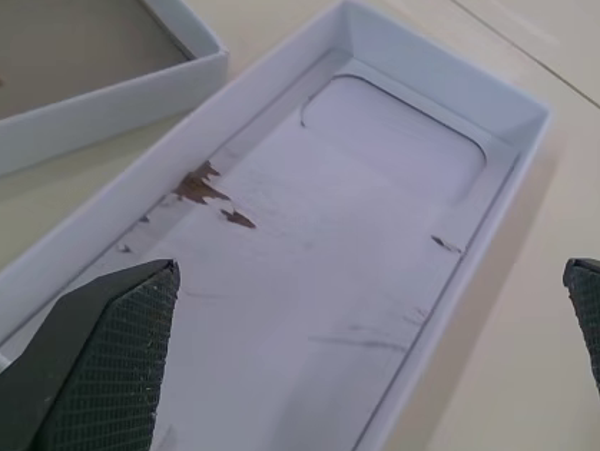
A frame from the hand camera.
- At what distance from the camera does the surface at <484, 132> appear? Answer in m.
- 0.239 m
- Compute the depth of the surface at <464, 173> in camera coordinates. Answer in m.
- 0.228 m
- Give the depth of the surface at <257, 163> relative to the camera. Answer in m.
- 0.213 m
